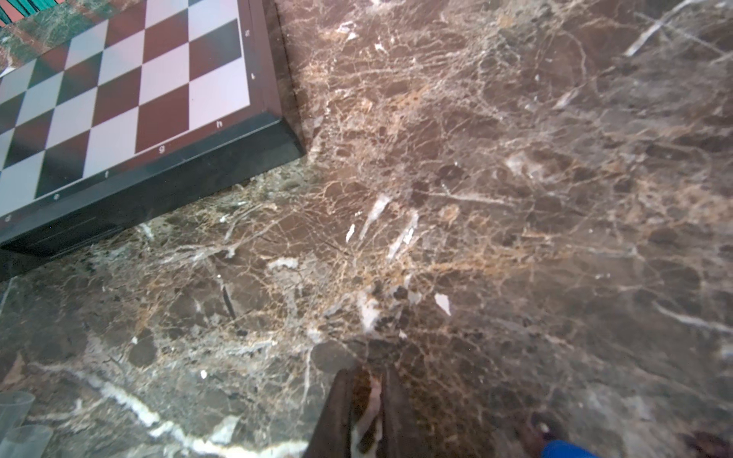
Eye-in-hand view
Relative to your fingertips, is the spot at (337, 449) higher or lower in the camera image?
In the camera image, the spot at (337, 449) appears lower than the fingertips.
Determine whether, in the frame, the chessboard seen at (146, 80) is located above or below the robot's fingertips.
The chessboard seen at (146, 80) appears above the robot's fingertips in the frame.
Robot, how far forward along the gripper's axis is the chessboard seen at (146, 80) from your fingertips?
104 mm.
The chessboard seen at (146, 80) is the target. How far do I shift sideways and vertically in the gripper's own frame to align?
Go 125 mm left and 97 mm up.
